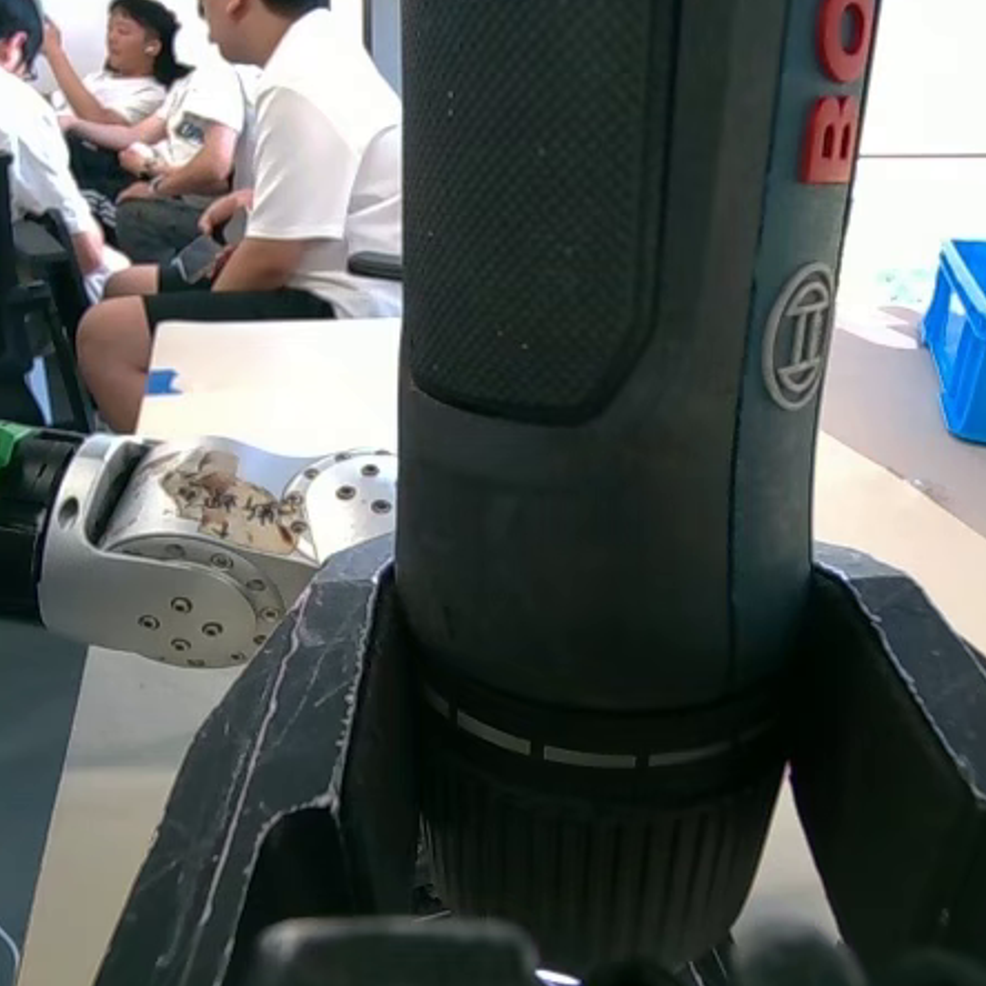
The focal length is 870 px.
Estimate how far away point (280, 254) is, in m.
1.325
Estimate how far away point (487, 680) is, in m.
0.072
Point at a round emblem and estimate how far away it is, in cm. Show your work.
Position in the image: (800, 325)
Endpoints: (788, 410), (806, 266)
Span in the image = √((806 - 788)² + (410 - 266)²) = 145 px
True span ≈ 1.1 cm
Depth = focal length · true span / span in the image = 870 · 1.1 / 145 = 6.6 cm
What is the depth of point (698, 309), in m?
0.060
